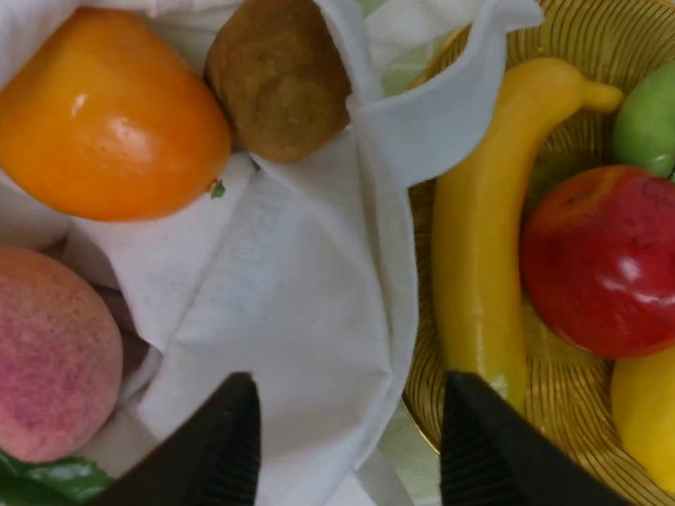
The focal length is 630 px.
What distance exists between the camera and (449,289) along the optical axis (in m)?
0.25

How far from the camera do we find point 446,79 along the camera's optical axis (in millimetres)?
167

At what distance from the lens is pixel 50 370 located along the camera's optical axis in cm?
17.4

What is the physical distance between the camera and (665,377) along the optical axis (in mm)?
271

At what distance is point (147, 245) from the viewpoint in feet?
0.70

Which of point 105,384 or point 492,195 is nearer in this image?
point 105,384

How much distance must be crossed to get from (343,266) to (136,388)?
0.08 m

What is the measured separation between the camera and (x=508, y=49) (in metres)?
0.28

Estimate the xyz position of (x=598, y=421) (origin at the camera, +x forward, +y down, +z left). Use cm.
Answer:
(30.1, 8.0, -12.4)

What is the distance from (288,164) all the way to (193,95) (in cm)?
4.3

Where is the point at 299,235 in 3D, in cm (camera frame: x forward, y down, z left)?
(21.7, -0.6, 1.3)

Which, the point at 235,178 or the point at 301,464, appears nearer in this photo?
the point at 301,464

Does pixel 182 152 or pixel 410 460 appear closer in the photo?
pixel 182 152

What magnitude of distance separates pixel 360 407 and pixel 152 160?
0.10m

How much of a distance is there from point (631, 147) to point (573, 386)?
4.53 inches

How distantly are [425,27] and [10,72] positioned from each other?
0.636ft

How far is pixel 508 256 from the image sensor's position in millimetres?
251

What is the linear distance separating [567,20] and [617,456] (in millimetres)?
204

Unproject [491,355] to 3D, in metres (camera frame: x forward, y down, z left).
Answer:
(0.245, 0.040, -0.059)

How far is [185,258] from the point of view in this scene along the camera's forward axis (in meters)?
0.22

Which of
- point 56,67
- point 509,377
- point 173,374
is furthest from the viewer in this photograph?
point 509,377

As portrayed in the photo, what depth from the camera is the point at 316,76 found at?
190mm

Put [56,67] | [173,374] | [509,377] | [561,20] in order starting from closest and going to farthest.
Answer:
[56,67] → [173,374] → [509,377] → [561,20]
